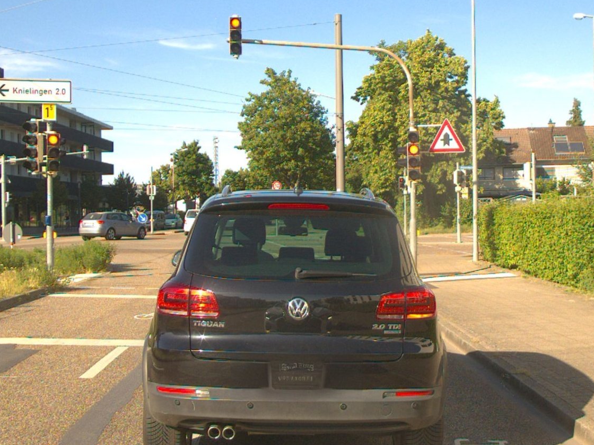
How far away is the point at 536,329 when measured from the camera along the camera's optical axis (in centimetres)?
1051

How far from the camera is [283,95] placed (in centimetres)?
6746

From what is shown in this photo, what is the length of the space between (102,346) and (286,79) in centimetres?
6023

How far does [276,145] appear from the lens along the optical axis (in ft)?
220

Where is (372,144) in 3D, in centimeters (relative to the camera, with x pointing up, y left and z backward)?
(445, -454, -5122)

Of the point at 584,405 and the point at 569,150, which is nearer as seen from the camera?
the point at 584,405

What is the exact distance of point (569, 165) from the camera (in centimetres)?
7190

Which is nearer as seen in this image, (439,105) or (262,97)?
(439,105)

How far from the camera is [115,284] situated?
60.5ft

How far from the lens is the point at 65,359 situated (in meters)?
9.01

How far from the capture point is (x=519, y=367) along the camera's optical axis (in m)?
8.14

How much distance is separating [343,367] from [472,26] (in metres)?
20.2

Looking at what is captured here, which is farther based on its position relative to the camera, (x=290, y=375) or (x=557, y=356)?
(x=557, y=356)

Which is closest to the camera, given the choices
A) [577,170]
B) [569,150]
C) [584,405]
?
[584,405]

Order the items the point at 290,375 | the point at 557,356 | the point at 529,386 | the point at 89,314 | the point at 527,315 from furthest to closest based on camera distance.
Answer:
the point at 89,314 > the point at 527,315 > the point at 557,356 > the point at 529,386 > the point at 290,375

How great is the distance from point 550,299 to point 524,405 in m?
7.02

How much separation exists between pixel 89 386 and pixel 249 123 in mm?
62159

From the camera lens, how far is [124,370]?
27.8 ft

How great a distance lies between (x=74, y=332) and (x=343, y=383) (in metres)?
7.10

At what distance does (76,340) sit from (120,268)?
13.3 m

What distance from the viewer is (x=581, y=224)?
588 inches

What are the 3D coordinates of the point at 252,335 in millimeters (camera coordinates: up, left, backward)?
(-584, 240, -4670)

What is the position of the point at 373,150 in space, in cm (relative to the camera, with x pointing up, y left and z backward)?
(415, -459, -5130)
